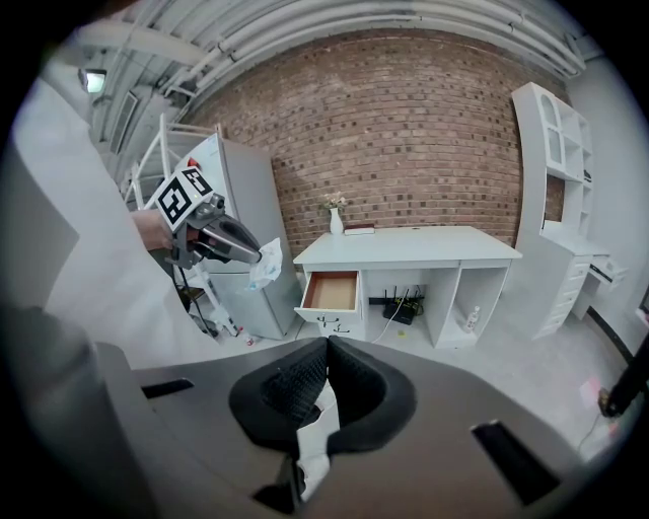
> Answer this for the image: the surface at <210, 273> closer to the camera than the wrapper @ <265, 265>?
no
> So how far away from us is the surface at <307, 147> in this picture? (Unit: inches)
45.3 inches
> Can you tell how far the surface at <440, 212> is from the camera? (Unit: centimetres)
109.3 centimetres
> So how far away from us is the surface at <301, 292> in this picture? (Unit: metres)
1.752 metres
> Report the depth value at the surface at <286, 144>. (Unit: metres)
1.178 metres
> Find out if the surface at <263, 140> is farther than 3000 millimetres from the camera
no
